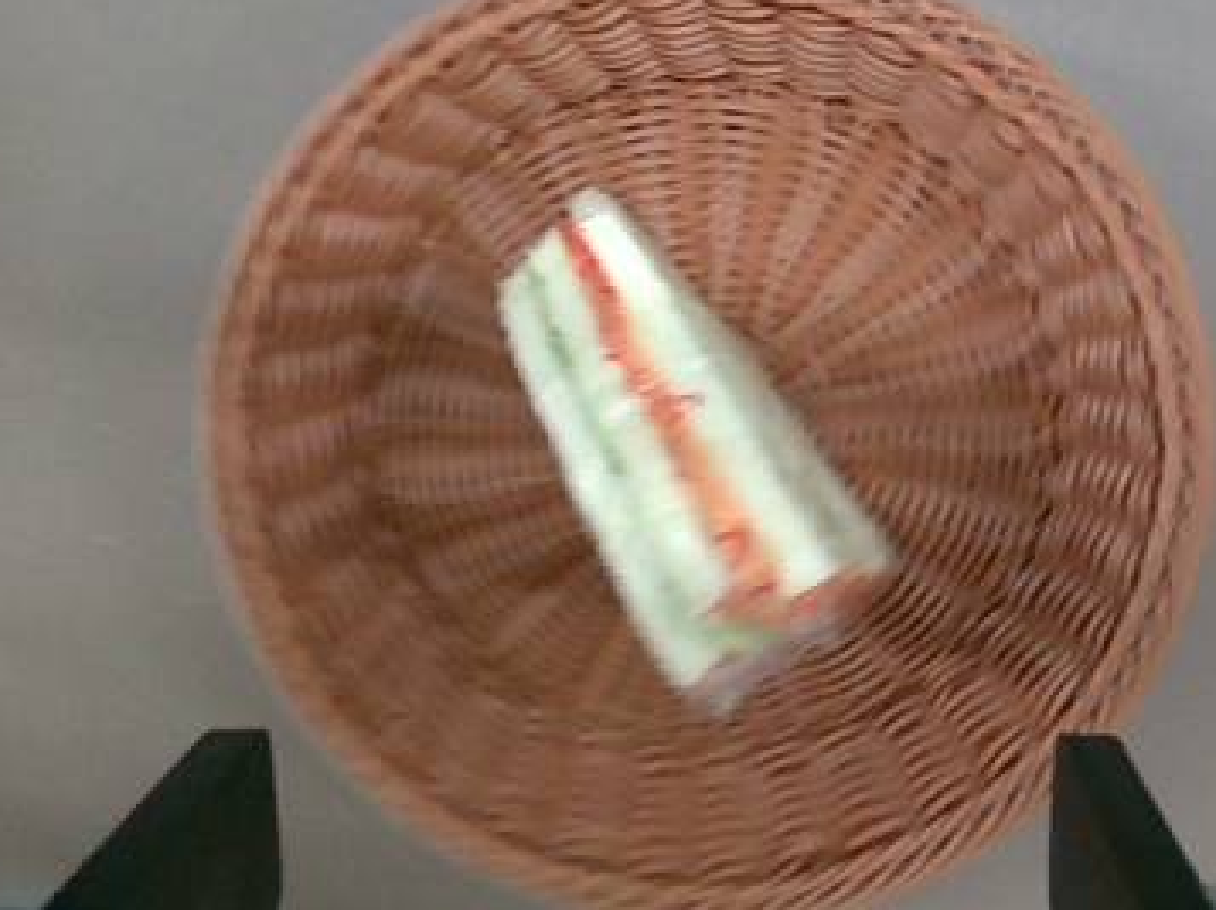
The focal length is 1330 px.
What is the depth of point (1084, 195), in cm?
36.6
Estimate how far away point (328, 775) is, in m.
0.46
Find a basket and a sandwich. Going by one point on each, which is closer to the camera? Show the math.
Basket: pixel (1020, 226), depth ≈ 40.0 cm
Sandwich: pixel (679, 448), depth ≈ 33.6 cm
Compare the depths: 33.6 < 40.0
Closer to the camera: sandwich
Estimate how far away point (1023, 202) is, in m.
0.39
